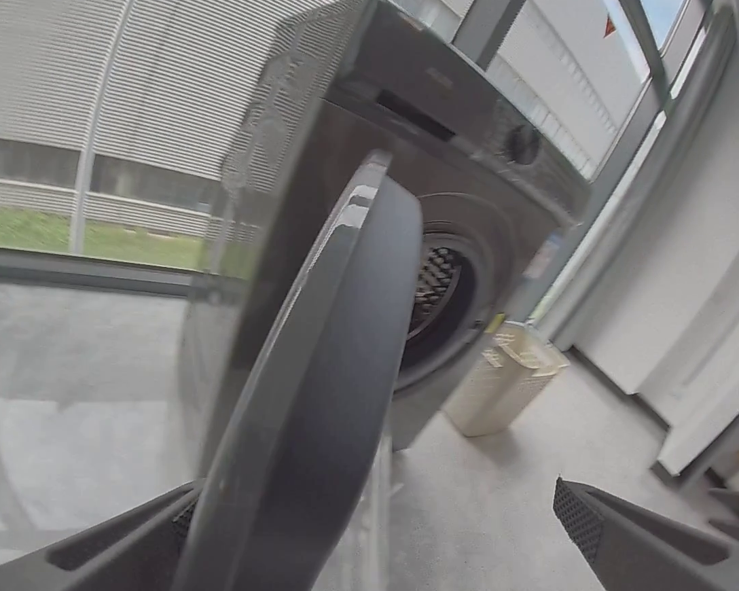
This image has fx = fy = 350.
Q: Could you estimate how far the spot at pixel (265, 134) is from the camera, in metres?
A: I'd say 0.445 metres.
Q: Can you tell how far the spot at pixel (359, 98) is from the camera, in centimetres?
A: About 33.6 centimetres.
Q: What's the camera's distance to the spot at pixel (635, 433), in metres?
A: That's 1.864 metres.
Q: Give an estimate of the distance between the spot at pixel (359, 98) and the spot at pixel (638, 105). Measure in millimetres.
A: It's about 2423 millimetres.
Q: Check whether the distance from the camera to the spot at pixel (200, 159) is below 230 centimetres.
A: Yes
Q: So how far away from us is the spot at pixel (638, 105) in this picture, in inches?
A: I'd estimate 67.8 inches.
